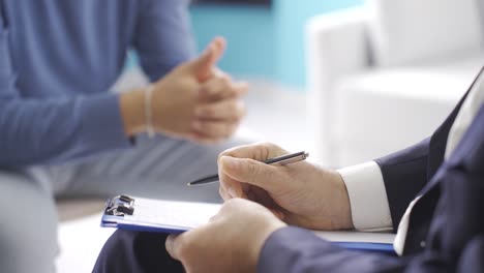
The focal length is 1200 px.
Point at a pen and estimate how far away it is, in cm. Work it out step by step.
Location: (268, 161)
Edge pixels: (186, 184), (308, 153)
Size in the image = sqrt((308 - 186)^2 + (184 - 153)^2) = 126 px
True size ≈ 13.1 cm
Depth = focal length * true size / size in the image = 1200 * 13.1 / 126 = 124.8 cm
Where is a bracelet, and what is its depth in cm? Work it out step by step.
Location: (149, 112)
Edge pixels: (148, 86), (150, 138)
Size in the image = sqrt((150 - 148)^2 + (138 - 86)^2) = 52 px
True size ≈ 7.6 cm
Depth = focal length * true size / size in the image = 1200 * 7.6 / 52 = 175.4 cm
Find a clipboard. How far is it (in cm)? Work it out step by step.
Location: (202, 214)
Edge pixels: (104, 210), (392, 243)
Size in the image = sqrt((392 - 104)^2 + (243 - 210)^2) = 290 px
True size ≈ 29.5 cm
Depth = focal length * true size / size in the image = 1200 * 29.5 / 290 = 122.1 cm
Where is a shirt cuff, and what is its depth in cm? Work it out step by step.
Location: (367, 196)
Edge pixels: (358, 164), (377, 230)
Size in the image = sqrt((377 - 358)^2 + (230 - 164)^2) = 69 px
True size ≈ 7.3 cm
Depth = focal length * true size / size in the image = 1200 * 7.3 / 69 = 127.0 cm
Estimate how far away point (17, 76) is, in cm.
175.2
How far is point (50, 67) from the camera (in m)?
1.802
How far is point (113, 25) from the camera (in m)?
1.847
